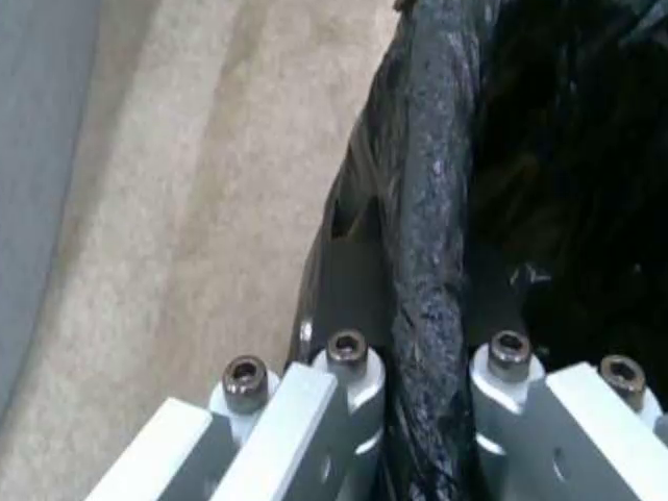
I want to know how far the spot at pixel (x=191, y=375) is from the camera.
48.5 centimetres
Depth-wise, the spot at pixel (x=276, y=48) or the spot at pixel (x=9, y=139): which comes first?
The spot at pixel (x=9, y=139)
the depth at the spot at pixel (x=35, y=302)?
52.4 centimetres
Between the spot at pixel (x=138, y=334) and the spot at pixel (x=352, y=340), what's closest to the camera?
The spot at pixel (x=352, y=340)
